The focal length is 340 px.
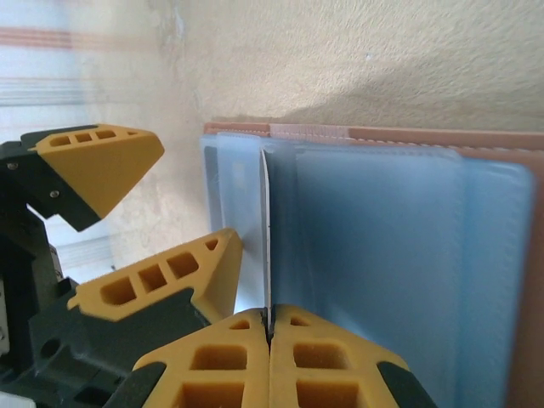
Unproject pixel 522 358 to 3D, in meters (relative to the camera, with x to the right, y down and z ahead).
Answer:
(0.052, 0.032, 0.069)

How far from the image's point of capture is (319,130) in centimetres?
10.8

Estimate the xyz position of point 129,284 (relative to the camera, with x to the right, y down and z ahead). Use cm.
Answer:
(-5.0, 2.9, 11.8)

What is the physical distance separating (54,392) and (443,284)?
0.449 ft

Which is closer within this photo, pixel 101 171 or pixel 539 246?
pixel 539 246

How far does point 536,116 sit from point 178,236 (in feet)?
0.789

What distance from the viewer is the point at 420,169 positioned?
0.076 m

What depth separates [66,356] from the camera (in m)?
0.099

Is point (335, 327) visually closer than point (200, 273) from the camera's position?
Yes

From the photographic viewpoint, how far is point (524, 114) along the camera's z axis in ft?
0.201

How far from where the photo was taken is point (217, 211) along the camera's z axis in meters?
0.173

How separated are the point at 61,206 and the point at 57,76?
0.593 m

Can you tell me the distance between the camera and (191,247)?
0.130 metres

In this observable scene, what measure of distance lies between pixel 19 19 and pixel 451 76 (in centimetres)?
79.0

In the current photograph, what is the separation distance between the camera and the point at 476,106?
6.8cm

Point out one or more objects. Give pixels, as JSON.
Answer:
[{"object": "thin sheet", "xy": [265, 237]}]

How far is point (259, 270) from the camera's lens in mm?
143
